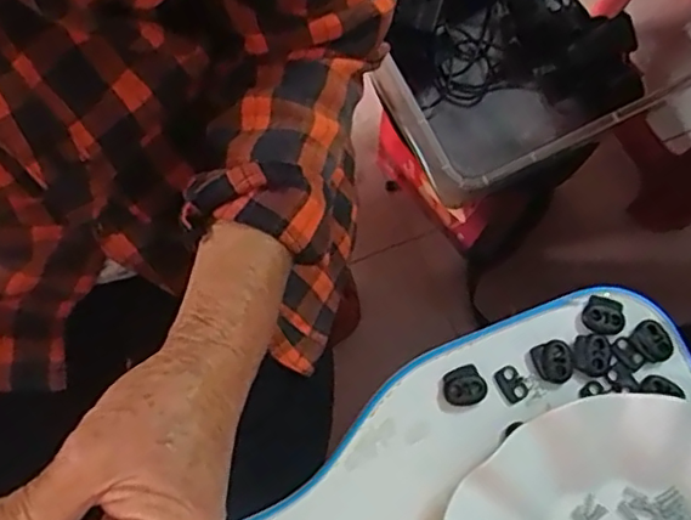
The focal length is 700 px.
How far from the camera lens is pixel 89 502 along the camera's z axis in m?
0.264

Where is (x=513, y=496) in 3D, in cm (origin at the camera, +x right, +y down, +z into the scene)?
(7.9, 11.2, 33.1)

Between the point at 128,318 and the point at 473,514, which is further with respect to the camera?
the point at 128,318

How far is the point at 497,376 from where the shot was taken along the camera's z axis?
0.358 meters

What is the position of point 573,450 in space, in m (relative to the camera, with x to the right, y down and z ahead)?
(0.110, 0.092, 0.337)

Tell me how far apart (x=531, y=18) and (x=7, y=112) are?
1.914 feet

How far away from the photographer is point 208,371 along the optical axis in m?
0.285

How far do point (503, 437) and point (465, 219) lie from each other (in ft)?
1.910

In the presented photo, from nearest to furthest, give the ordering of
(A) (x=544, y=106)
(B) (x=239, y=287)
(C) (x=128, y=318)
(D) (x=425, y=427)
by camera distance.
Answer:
(B) (x=239, y=287) → (D) (x=425, y=427) → (C) (x=128, y=318) → (A) (x=544, y=106)

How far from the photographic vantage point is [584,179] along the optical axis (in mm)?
1077

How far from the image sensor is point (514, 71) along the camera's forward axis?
754mm

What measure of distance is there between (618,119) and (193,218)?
37.9 cm

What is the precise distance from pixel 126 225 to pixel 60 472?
0.190 m

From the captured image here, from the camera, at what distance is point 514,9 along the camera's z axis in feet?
2.446

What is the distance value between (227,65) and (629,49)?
0.487 m

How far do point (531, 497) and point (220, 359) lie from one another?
16.4 centimetres

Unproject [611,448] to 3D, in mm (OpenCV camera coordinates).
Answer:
(130, 92, 340)

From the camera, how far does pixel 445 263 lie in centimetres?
108.8

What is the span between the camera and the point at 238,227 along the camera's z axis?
0.337 meters

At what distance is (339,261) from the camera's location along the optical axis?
51.3cm

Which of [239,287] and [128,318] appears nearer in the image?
[239,287]

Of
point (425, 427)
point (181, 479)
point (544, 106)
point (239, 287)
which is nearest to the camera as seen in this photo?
point (181, 479)

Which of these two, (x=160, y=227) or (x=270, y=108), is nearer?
(x=270, y=108)
